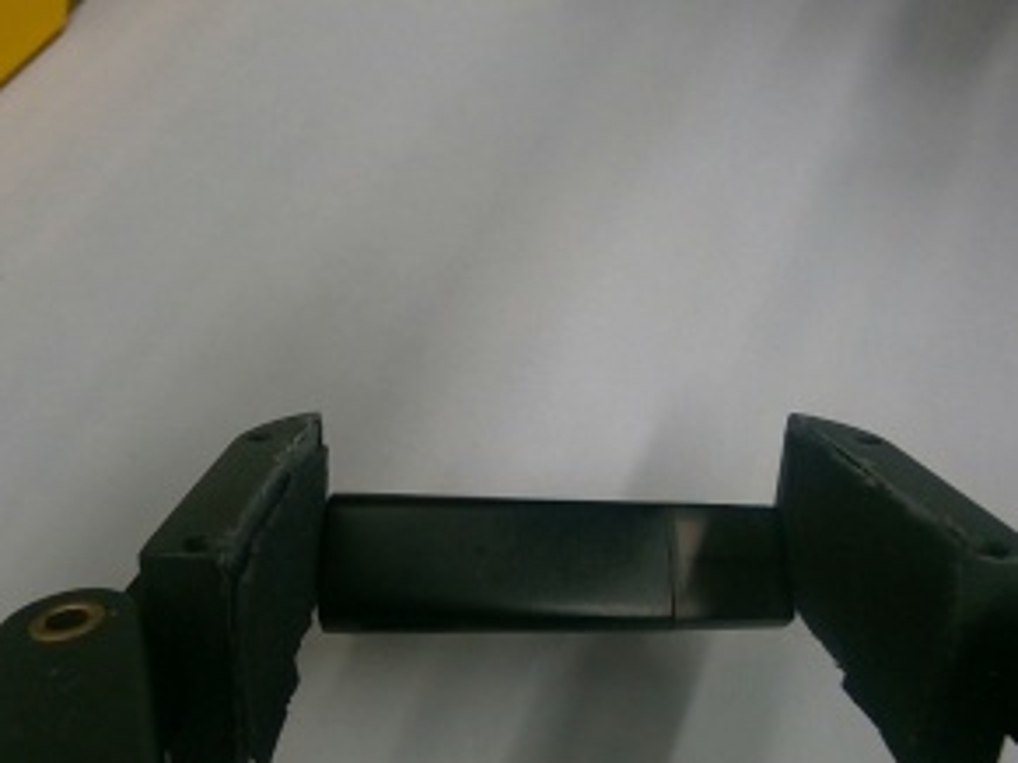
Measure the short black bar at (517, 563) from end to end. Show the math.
True span ≈ 5.1 cm
Opposite edges: (323, 563), (781, 563)
Apparent span = 781 − 323 = 458 px
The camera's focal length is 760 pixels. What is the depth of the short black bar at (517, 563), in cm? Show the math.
Distance = focal length × true span / apparent span = 760 × 5.1 / 458 = 8.5 cm
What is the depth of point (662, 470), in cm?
13.3
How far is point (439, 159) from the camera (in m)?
0.165
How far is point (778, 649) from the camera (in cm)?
11.9
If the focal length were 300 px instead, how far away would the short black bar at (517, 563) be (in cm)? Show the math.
Distance = focal length × true span / apparent span = 300 × 5.1 / 458 = 3.3 cm
